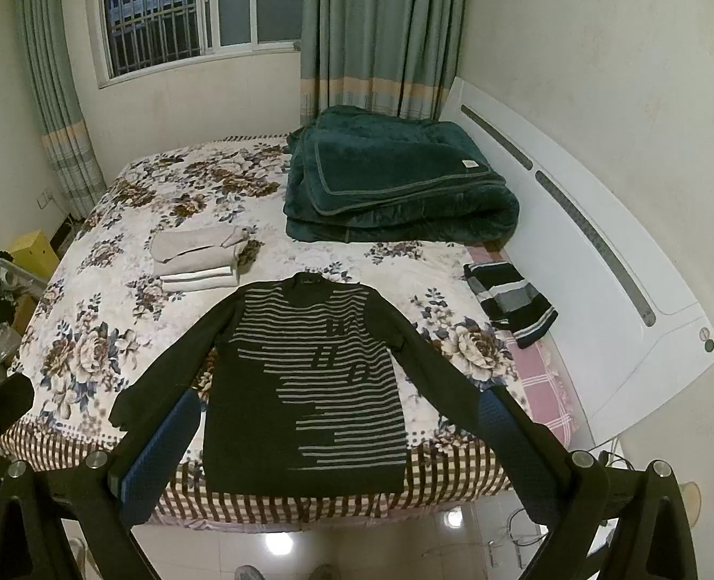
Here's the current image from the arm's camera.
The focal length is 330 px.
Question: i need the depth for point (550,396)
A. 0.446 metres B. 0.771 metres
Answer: B. 0.771 metres

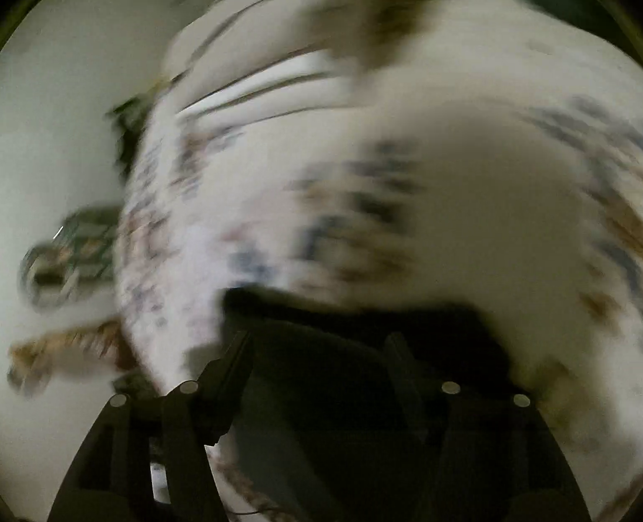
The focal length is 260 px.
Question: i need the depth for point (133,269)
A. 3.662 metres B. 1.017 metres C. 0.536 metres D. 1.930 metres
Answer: C. 0.536 metres

